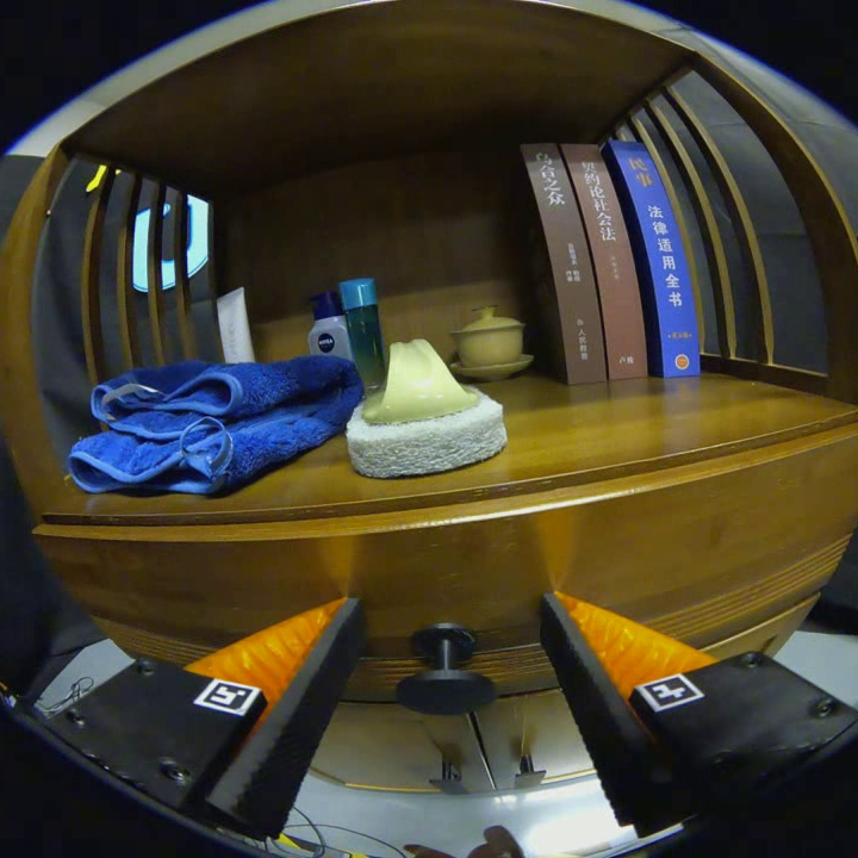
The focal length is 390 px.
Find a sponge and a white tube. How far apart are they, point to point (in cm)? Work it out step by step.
Sponge: at (446, 442), depth ≈ 15.3 cm
White tube: at (229, 305), depth ≈ 36.2 cm
Gap in the image plane ≈ 30.7 cm
Depth gap = 36.2 - 15.3 = 20.9 cm
Straight-line distance = √(gap in the image plane² + depth gap²) = √(30.7² + 20.9²) = 37.1 cm
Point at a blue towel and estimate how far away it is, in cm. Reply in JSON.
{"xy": [207, 421], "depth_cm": 16.7}
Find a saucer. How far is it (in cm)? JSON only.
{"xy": [498, 371], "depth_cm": 37.1}
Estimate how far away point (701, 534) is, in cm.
12.3
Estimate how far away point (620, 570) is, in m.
0.126
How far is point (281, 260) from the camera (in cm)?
41.4
